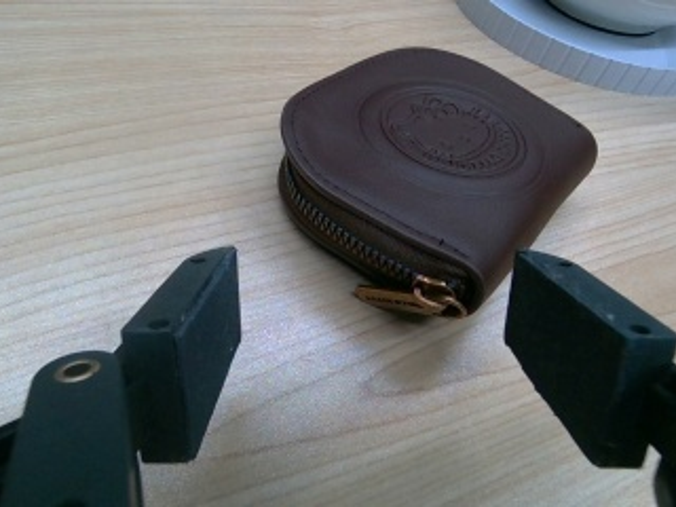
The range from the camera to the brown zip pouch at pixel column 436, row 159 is 5.5 in.
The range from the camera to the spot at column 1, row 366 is 4.5 in.
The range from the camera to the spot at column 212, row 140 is 6.8 in.
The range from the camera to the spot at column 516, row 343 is 3.9 in.
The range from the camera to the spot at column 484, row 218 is 5.0 in.
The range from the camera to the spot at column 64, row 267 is 5.2 in.
